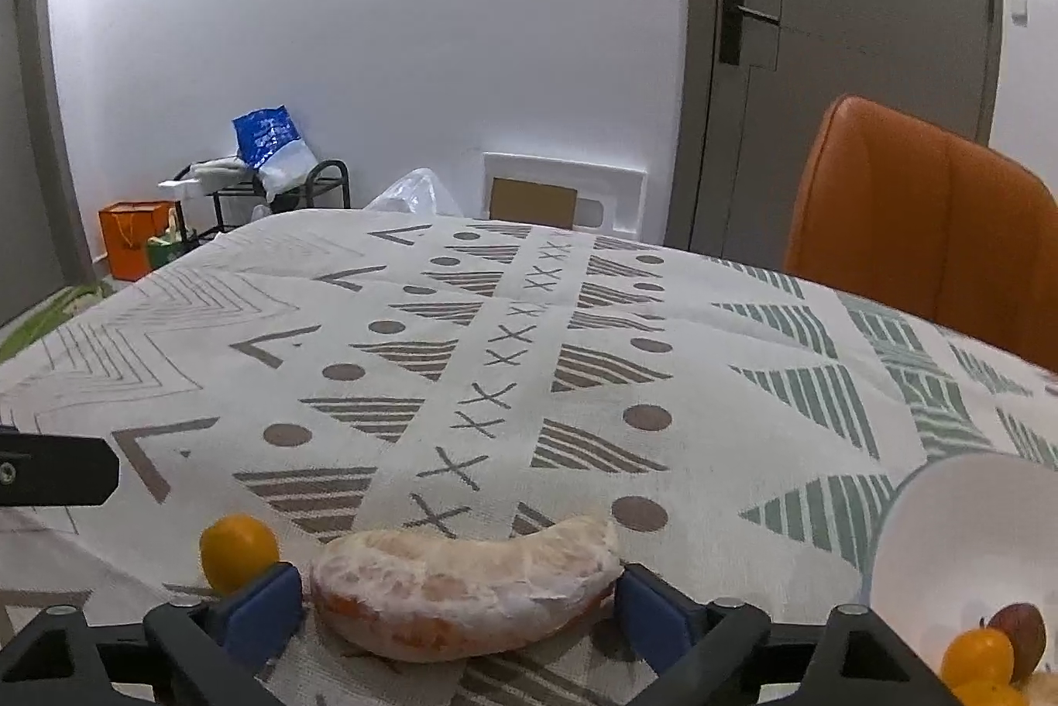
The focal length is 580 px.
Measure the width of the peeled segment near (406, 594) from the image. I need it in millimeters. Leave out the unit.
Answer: 26
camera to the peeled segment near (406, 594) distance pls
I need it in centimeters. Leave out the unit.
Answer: 12.0
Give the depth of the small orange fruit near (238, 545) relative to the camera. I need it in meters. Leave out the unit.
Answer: 0.151
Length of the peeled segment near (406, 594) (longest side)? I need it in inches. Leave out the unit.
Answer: 2.8
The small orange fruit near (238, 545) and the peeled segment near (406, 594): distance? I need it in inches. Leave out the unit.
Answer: 2.3
